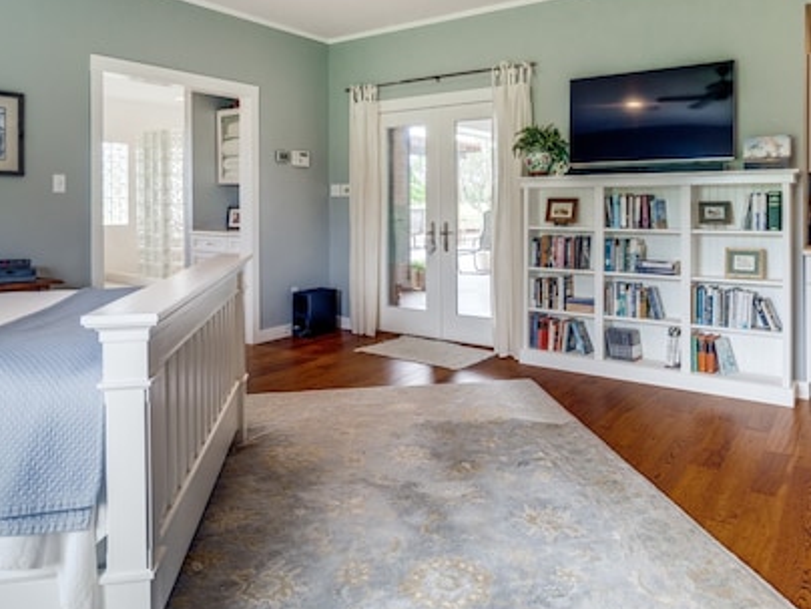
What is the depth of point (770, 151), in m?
3.598
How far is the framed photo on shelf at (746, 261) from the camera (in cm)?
373.4
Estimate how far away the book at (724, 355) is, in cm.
377.7
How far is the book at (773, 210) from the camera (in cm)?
353.5
